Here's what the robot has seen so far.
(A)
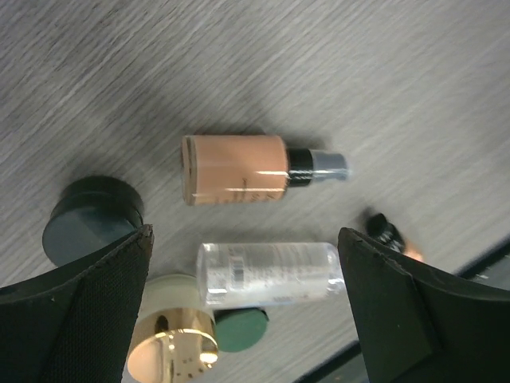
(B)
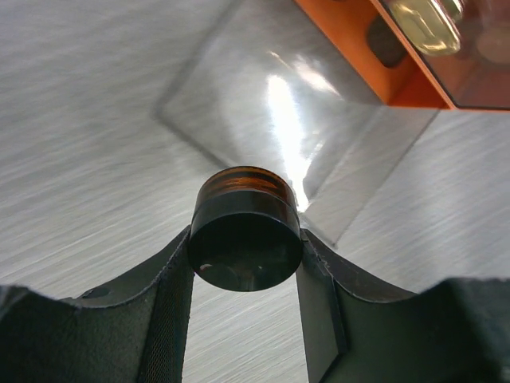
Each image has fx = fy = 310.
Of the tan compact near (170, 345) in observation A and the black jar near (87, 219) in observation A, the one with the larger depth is the tan compact.
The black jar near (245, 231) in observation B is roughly 44 mm across.
